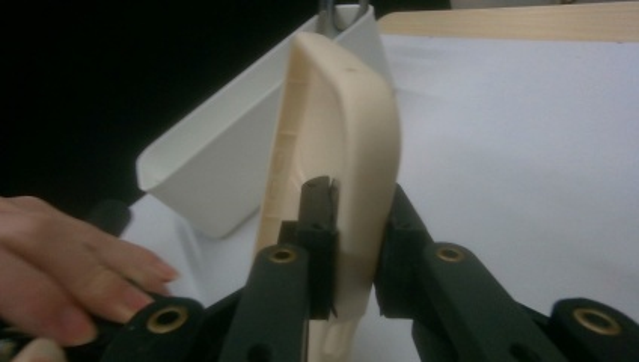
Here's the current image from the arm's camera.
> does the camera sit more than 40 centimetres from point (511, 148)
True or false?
false
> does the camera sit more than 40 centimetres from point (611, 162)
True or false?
false
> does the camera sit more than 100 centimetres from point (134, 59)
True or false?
false
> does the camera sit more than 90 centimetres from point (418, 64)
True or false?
false
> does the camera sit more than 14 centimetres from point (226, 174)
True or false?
true
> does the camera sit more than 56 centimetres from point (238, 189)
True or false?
false
